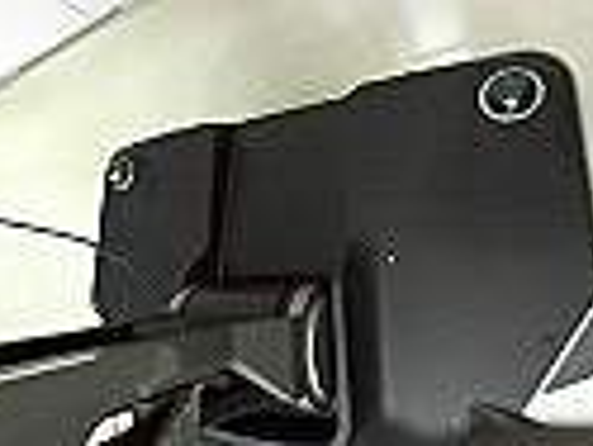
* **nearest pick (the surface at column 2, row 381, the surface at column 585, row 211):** the surface at column 2, row 381
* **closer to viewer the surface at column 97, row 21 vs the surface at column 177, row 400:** the surface at column 177, row 400
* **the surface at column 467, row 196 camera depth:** 44 centimeters
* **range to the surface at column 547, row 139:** 42 centimeters
